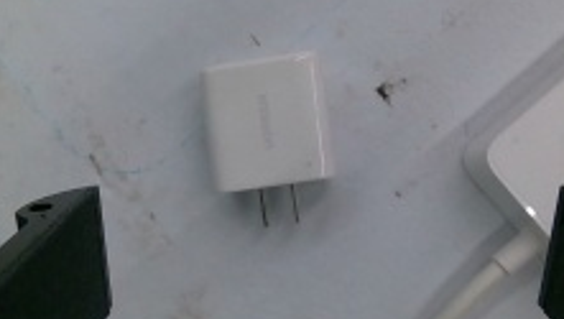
**Of the spot at pixel (x=8, y=195) and the spot at pixel (x=521, y=131), which lies nearer to the camera?
(a) the spot at pixel (x=8, y=195)
(b) the spot at pixel (x=521, y=131)**
b

**Estimate how far the charger at (x=269, y=121) lies from the spot at pixel (x=47, y=228) in the physical scene.
(a) 12.7 cm
(b) 25.1 cm
(c) 6.4 cm
(d) 3.3 cm**
a

**What's the depth of the charger at (x=269, y=121) in this frame?
(a) 40.7 cm
(b) 20.8 cm**
b

